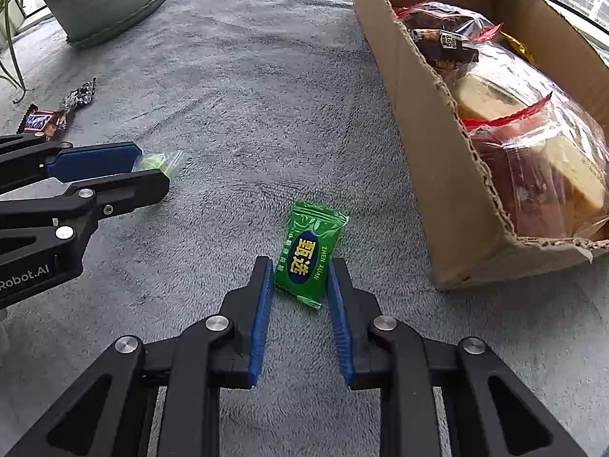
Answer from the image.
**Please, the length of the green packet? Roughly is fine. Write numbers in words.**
Forty-one millimetres.

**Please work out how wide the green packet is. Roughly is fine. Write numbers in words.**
Twenty millimetres.

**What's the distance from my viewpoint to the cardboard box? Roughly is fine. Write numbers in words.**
Eighty-two millimetres.

